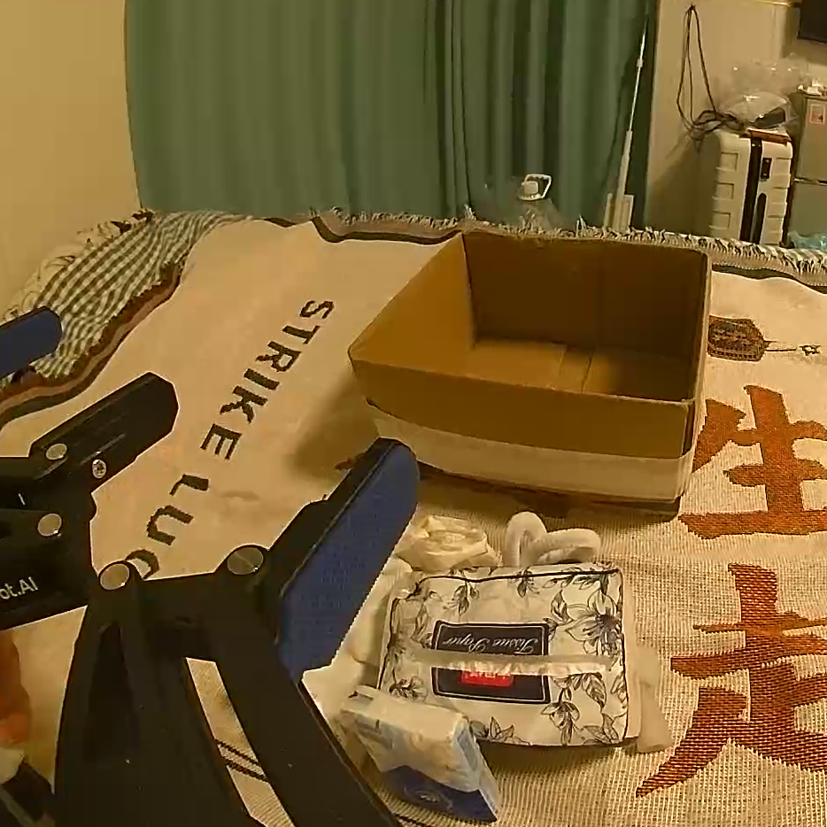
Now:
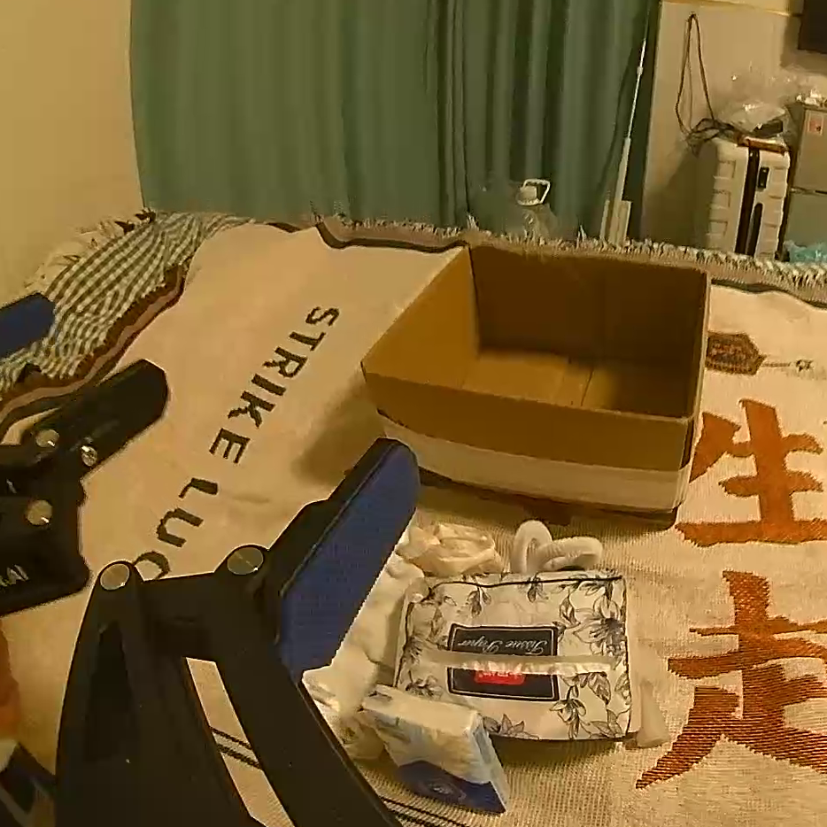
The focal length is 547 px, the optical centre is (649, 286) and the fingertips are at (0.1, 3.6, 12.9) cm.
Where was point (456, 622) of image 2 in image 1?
[441, 619]
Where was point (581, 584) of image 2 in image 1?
[574, 578]
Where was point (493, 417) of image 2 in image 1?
[484, 404]
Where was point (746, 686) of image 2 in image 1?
[754, 686]
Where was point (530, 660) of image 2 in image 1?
[520, 659]
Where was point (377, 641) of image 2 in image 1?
[363, 640]
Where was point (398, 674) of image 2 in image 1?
[381, 674]
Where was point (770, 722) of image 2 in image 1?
[780, 725]
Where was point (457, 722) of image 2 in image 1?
[441, 726]
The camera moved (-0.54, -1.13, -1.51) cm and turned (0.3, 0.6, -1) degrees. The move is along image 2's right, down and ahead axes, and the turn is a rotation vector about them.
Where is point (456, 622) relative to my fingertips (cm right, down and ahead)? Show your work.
Match in image 1: (441, 619)
Lens distortion: too large to triangulate
Estimated depth ≈ 20.7 cm
Right of the camera ≈ -8.9 cm
Down from the camera ≈ 15.6 cm
From the fingertips = (right, down, depth) − fingertips = (-8.9, 15.6, 20.7) − (0.1, 3.6, 12.9) = (-9.0, 12.0, 7.8) cm
Between the fingers? no
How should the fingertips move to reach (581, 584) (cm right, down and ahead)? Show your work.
Match in image 1: (574, 578)
Lens distortion: large, but it has little effect on this depth
With the camera's turn undone = (574, 578) rotated by (-0.3, -0.6, 1) degrees = (563, 581)
Parallax in x = 563 − 581 = -18 px
Pixels from centre = 563 − 649 = -86 px
Depth = (focal length × move right − pixels from centre × move ahead) ÷ parallax = (547 × (-0.54) − (-86) × (-1.51)) ÷ (-18) = (-295.38 − 129.86) ÷ (-18) = -425.24 ÷ (-18) = 23.6 cm
Right of the camera ≈ -3.3 cm
Down from the camera ≈ 14.5 cm
From the fingertips = (right, down, depth) − fingertips = (-3.3, 14.5, 23.6) − (0.1, 3.6, 12.9) = (-3.4, 10.9, 10.7) cm
Between the fingers? no
